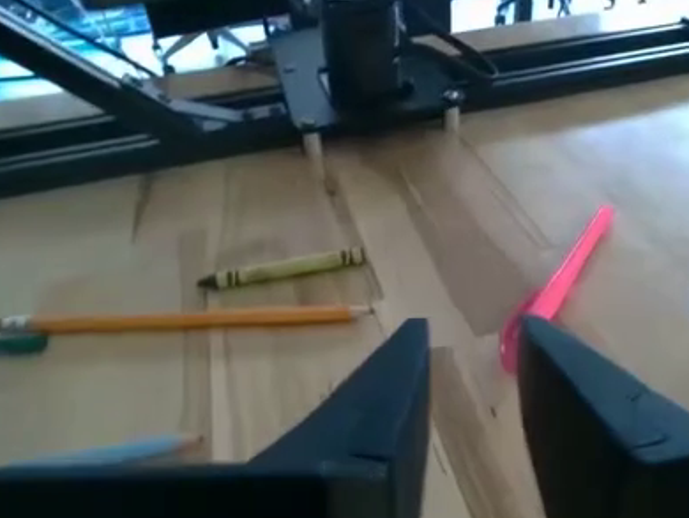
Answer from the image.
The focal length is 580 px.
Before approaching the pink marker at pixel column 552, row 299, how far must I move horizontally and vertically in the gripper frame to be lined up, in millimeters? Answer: right by 57 mm, down by 68 mm
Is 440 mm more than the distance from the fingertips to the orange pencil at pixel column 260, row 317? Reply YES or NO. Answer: YES
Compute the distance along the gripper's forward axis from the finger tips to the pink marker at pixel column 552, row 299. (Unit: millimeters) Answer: 153 mm
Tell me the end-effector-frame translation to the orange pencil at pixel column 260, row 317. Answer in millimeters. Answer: left by 84 mm, down by 77 mm, forward by 153 mm
